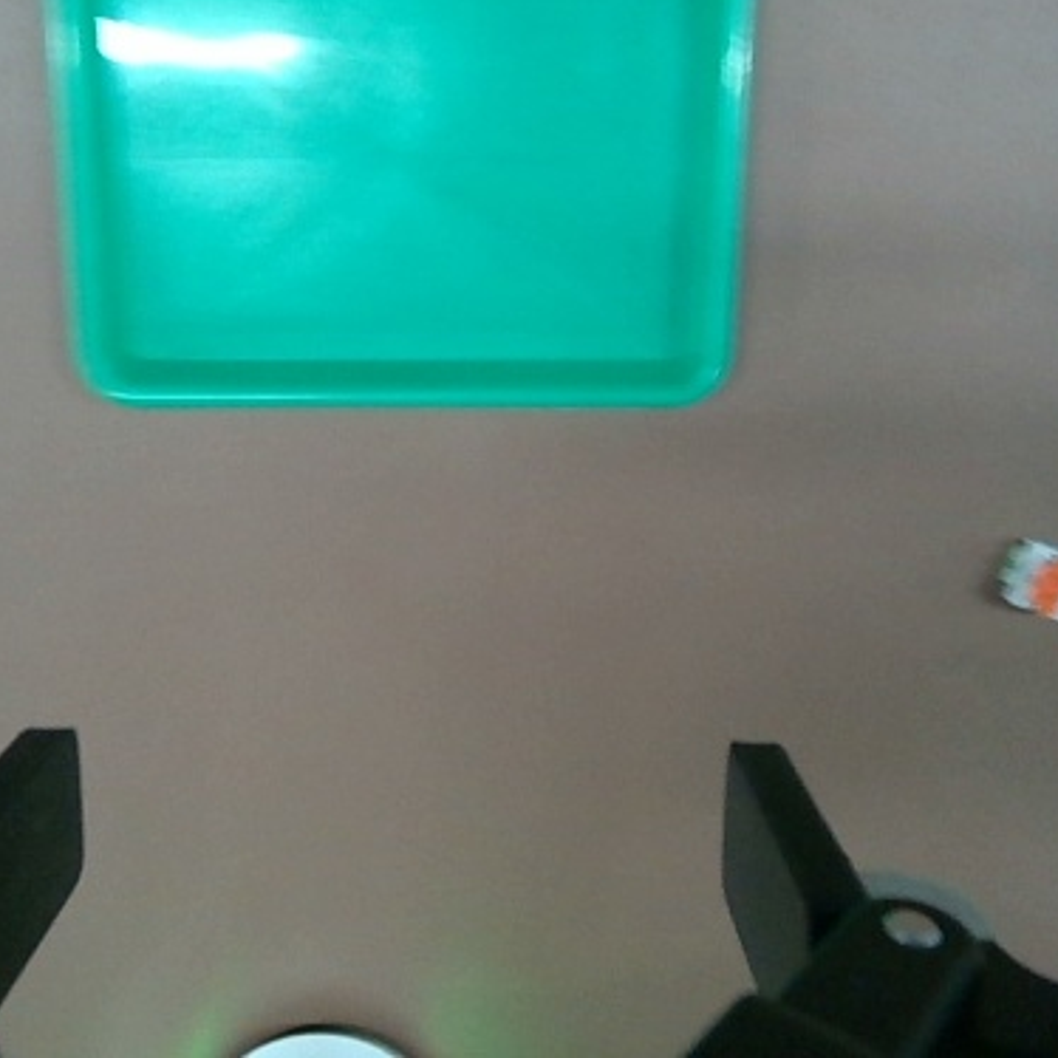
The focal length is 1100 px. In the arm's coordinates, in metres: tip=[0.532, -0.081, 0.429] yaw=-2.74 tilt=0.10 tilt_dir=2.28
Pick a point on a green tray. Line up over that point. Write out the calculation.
Green tray: at (403, 145)
Spot straight below the gripper: (429, 359)
Offset right in the image ~ -0.011 m
Offset up in the image ~ 0.112 m
Image right, in the arm's axes = (cos(yaw), sin(yaw)) = (cos(-2.74), sin(-2.74)) = (-0.920, -0.391)
Image up, in the arm's axes = (-sin(yaw), cos(yaw)) = (0.391, -0.920)
Move = offset right * image right + offset up * image up = -0.011 * (-0.920, -0.391) + 0.112 * (0.391, -0.920) = (0.054, -0.099) m
New position = tip + move = (0.532, -0.081) + (0.054, -0.099) = (0.586, -0.180) m
Distance to move = sqrt(0.054**2 + (-0.099)**2) = 0.113 m
Already lined up (within 0.02 m)? 0.113 >= 0.02, so no
